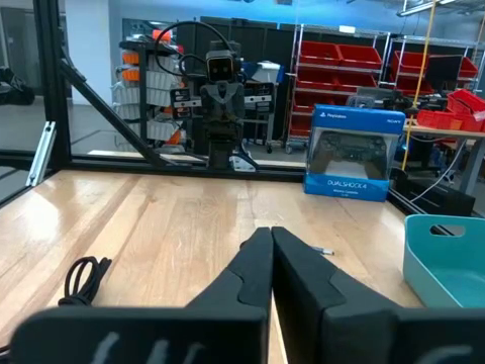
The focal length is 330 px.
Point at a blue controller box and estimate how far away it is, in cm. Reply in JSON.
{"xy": [357, 152], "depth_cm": 65.6}
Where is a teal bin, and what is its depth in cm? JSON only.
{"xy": [483, 264], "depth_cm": 42.1}
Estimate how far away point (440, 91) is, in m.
3.522
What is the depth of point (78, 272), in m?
0.339
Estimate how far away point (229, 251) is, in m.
0.454
